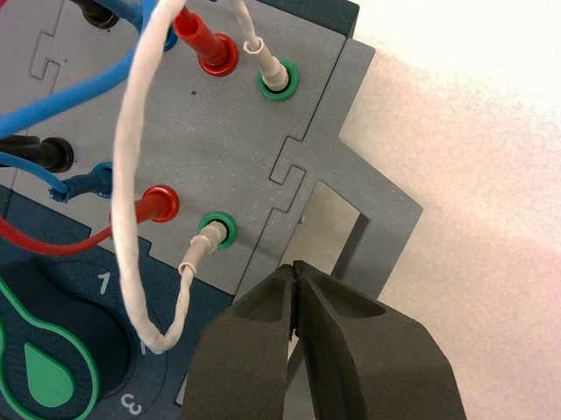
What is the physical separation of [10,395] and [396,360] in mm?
142

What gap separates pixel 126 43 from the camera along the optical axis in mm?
129

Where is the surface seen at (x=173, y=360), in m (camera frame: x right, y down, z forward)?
(-0.043, 0.060, 0.147)

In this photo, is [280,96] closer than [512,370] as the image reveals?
Yes

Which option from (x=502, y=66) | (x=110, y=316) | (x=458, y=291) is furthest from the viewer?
(x=458, y=291)

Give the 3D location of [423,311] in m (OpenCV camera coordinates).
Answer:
(0.085, 0.061, 0.224)

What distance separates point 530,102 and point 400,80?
0.068 metres

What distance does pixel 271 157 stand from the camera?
130 millimetres

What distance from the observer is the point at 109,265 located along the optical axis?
14.4 cm

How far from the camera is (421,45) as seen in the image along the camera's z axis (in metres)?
0.199

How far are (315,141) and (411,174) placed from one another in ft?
0.336

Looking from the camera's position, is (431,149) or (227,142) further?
(431,149)

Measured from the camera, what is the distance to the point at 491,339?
22.2 cm

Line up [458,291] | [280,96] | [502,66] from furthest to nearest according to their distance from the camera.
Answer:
[458,291] > [502,66] > [280,96]

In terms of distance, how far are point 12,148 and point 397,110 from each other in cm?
17.8

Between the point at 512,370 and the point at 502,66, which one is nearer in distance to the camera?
the point at 502,66

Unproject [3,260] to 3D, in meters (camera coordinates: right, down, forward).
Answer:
(-0.115, 0.021, 0.149)

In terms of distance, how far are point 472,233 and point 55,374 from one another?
0.211 metres

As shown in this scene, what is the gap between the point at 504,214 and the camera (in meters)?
0.210

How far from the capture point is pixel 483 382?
226 mm

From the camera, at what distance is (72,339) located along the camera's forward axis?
0.126 meters

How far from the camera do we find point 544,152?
20.2cm

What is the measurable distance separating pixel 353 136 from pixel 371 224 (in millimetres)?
91
